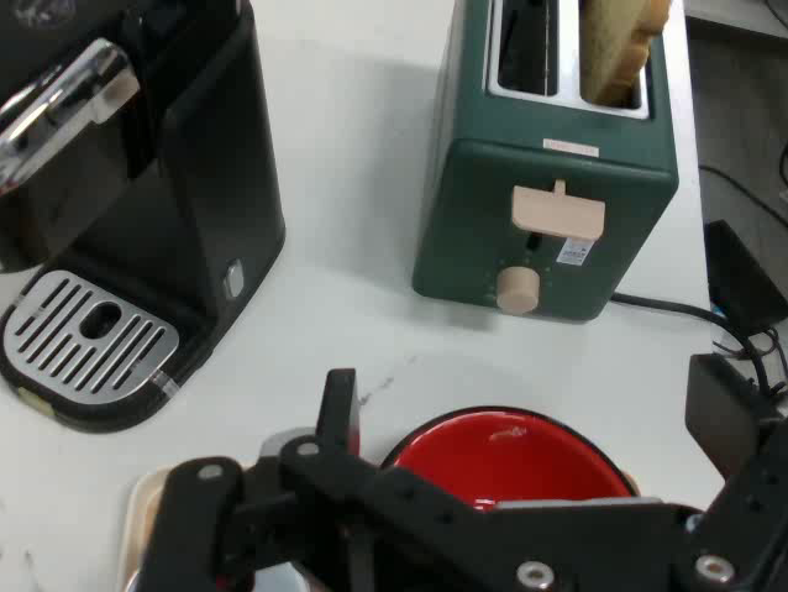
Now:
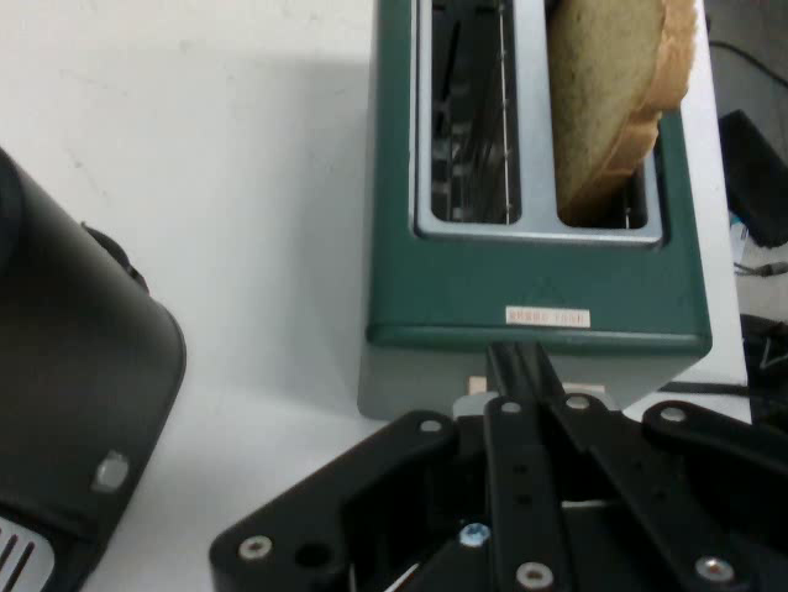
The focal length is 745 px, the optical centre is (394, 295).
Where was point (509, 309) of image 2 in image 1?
[545, 140]
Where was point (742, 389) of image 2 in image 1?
[707, 312]
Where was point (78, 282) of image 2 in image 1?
[259, 101]
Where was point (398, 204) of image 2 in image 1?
[475, 78]
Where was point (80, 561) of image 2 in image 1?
[197, 348]
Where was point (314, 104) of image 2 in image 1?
[393, 91]
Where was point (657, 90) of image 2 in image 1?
[649, 13]
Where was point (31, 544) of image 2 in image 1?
[162, 330]
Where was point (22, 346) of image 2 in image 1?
[230, 116]
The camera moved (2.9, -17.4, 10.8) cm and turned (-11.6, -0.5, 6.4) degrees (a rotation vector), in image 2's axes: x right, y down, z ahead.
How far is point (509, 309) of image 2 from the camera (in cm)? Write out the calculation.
Same point in image 1: (545, 140)
Lens distortion: small
Without the rotation = (545, 140) rotated by (11.6, 0.5, -6.4) degrees = (534, -45)
Parallax in y = -45 − 309 = -354 px
Pixels from centre = -45 − 295 = -340 px
Depth = (focal length × move down − pixels from centre × move ahead) / parallax = (745 × (-17.4) − (-340) × 10.8) / (-354) = (-12963 − (-3672)) / (-354) = -9291 / (-354) = 26.2 cm
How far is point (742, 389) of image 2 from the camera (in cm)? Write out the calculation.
Same point in image 1: (707, 312)
Lens distortion: small
Without the rotation = (707, 312) rotated by (11.6, 0.5, -6.4) degrees = (713, 123)
Parallax in y = 123 − 389 = -266 px
Pixels from centre = 123 − 295 = -172 px
Depth = (focal length × move down − pixels from centre × move ahead) / parallax = (745 × (-17.4) − (-172) × 10.8) / (-266) = (-12963 − (-1857.6)) / (-266) = -11105.4 / (-266) = 41.7 cm
